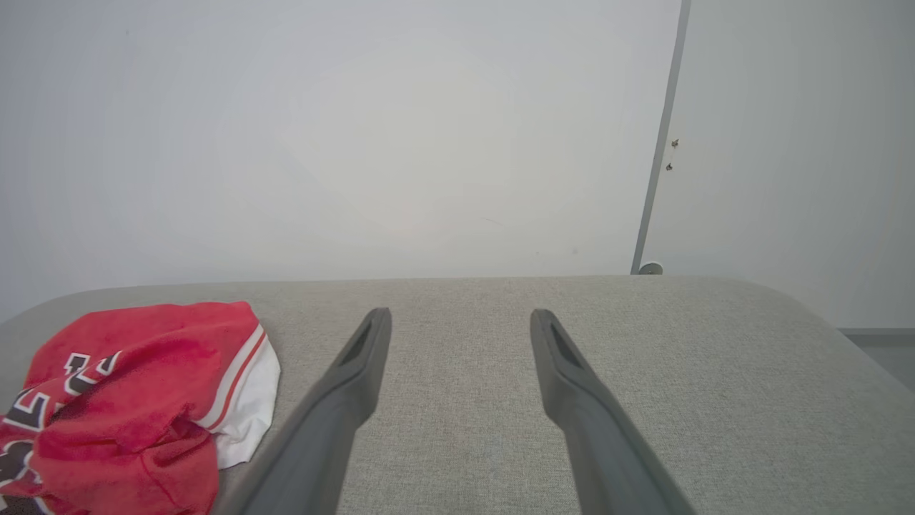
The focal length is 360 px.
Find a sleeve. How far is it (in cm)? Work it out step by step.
Position in the image: (236, 419)
Edge pixels: (219, 384), (271, 416)
Apparent span = sqrt((271 - 219)**2 + (416 - 384)**2) = 61 px
Actual span ~ 4.5 cm
Depth = focal length * actual span / apparent span = 360 * 4.5 / 61 = 26.6 cm
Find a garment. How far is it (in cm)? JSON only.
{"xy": [141, 412], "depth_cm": 20.8}
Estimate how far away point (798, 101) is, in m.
0.535
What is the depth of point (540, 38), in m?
0.466
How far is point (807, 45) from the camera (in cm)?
49.8
